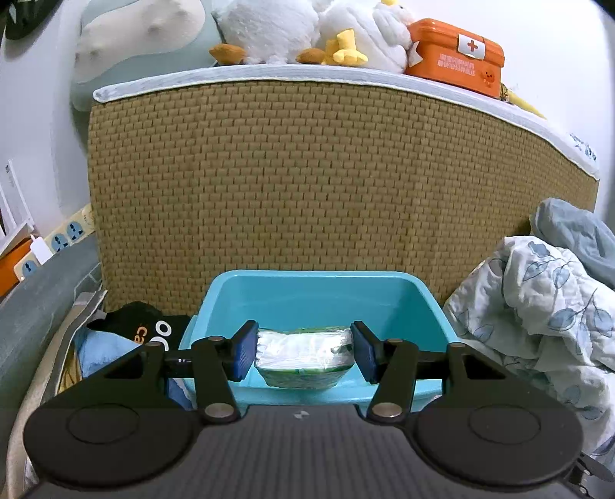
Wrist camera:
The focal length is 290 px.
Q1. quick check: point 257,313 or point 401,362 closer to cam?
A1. point 401,362

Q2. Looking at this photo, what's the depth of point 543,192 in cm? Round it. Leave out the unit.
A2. 44

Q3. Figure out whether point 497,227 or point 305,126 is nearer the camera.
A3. point 305,126

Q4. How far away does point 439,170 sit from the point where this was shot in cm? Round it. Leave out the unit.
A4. 41

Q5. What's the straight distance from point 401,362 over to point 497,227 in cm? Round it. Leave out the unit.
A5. 51

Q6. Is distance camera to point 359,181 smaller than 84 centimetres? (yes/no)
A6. Yes

